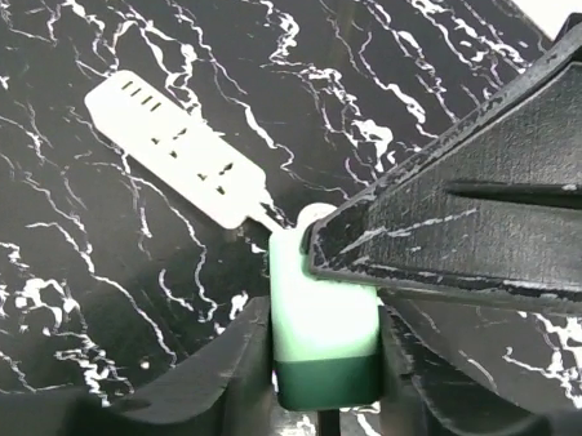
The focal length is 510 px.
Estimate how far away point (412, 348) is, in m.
0.109
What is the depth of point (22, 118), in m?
0.422
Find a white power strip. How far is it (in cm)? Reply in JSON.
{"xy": [172, 142], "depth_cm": 40.3}
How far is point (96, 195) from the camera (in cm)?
40.8
